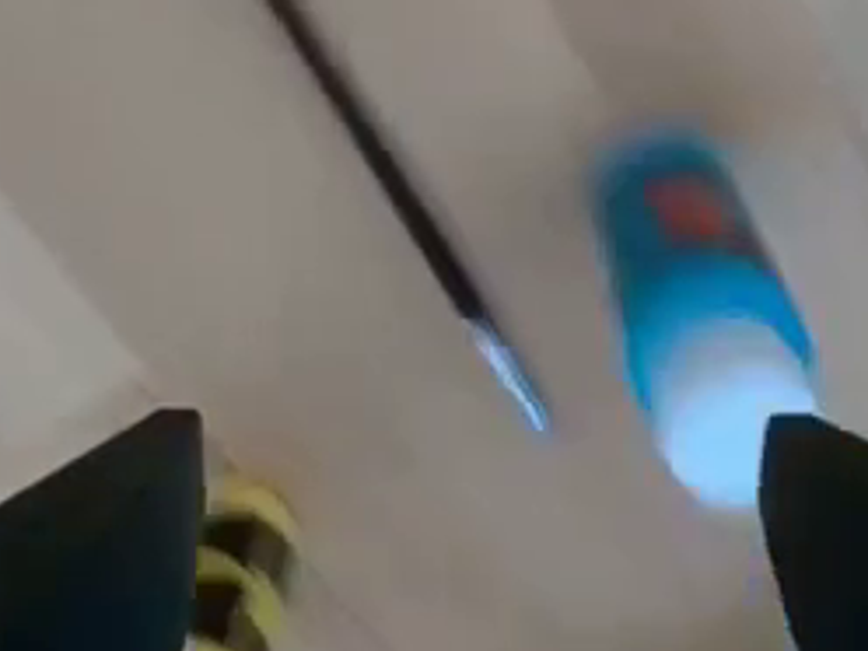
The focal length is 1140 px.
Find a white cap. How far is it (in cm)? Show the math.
Location: (729, 383)
Endpoints: (677, 477), (772, 330)
Apparent size = √((772 - 677)² + (477 - 330)²) = 175 px
True size ≈ 3.0 cm
Depth = focal length × true size / apparent size = 1140 × 3.0 / 175 = 19.5 cm
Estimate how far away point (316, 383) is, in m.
0.31
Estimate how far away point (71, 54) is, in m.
0.27
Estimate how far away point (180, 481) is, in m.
0.10
